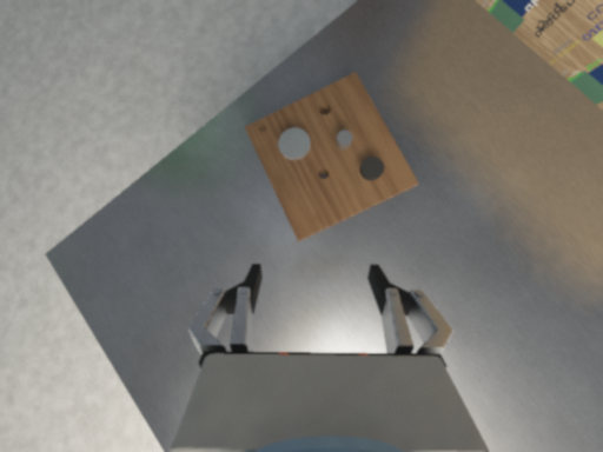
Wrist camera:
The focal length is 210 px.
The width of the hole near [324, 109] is 18 mm.
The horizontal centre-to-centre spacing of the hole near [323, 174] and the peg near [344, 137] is 57 mm.
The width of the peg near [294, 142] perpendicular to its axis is 48 mm.
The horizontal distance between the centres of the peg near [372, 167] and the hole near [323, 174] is 70 mm.
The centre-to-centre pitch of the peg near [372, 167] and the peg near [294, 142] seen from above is 121 mm.
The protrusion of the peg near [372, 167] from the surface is 10 mm.
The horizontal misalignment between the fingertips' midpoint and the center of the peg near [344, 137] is 180 mm.
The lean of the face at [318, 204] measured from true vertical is 90°.
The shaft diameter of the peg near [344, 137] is 22 mm.
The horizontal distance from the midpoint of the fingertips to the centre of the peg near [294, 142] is 177 mm.
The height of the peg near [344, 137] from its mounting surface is 15 mm.
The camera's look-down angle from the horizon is 83°.
